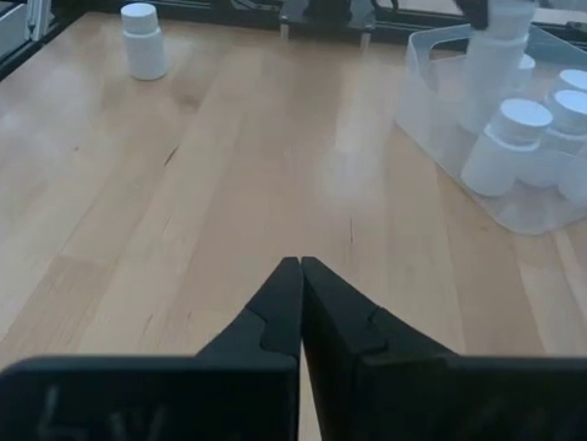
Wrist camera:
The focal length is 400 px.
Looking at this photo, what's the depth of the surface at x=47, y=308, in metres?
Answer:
0.243 m
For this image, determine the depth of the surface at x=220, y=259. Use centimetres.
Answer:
28.3 cm
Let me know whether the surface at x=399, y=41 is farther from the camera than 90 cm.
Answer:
nope
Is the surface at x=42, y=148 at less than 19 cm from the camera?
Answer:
nope
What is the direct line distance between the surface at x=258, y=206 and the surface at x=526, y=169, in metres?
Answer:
0.208 m
